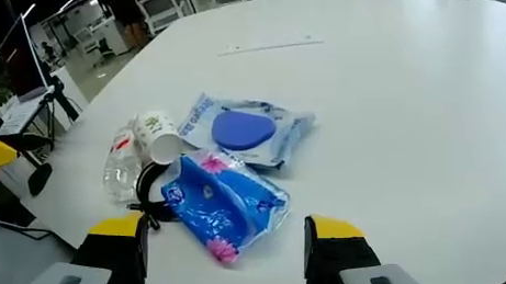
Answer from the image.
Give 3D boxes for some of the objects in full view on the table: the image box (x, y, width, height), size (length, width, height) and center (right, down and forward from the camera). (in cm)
blue wet wipes pack: [161, 150, 128, 113], [13.8, 10.6, 5.8], [-3.7, 6.6, 26.4] cm

